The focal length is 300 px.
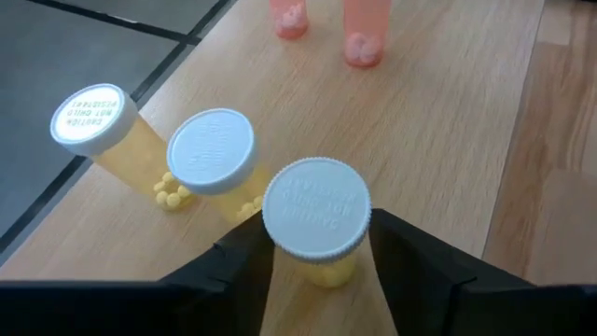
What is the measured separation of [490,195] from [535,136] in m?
0.228

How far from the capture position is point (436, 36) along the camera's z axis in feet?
0.571

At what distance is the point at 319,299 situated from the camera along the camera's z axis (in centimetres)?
11.7

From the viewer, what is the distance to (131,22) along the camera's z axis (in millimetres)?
1918

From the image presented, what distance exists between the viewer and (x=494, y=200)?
0.125m

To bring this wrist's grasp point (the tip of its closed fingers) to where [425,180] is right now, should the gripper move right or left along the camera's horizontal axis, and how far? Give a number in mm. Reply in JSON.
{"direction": "right", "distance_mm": 45}

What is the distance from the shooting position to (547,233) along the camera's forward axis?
24.9 centimetres

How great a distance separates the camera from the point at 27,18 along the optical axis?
2.123 m

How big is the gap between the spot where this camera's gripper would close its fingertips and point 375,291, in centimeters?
3.3

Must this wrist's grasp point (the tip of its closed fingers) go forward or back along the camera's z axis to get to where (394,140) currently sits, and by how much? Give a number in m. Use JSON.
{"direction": "forward", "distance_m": 0.035}

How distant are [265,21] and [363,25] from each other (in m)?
0.080

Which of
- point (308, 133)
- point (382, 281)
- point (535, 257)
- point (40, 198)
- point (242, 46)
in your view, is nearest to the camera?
point (382, 281)

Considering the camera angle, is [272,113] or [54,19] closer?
[272,113]

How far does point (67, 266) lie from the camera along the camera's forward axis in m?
0.137

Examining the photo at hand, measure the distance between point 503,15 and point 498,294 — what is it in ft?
0.616

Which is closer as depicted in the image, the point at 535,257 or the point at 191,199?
the point at 191,199

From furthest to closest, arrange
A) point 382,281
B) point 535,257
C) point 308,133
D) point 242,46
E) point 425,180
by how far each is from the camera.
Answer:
point 535,257 > point 242,46 > point 308,133 > point 425,180 > point 382,281

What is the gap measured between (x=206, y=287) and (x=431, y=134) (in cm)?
12.5

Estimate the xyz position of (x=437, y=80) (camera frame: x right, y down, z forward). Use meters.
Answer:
(0.072, -0.047, 0.159)

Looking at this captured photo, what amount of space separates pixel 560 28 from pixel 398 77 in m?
0.336

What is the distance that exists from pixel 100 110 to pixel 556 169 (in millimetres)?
347

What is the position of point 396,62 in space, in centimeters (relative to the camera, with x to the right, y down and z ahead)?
(5.4, -6.1, 16.9)

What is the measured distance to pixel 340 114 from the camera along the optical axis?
15.7cm

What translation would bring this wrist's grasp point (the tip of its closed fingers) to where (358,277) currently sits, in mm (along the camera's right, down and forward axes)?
(13, 23, 9)

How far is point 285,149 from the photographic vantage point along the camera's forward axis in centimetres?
15.1

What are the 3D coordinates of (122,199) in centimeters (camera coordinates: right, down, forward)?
(-8.9, 1.4, 15.1)

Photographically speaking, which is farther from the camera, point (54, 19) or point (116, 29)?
point (54, 19)
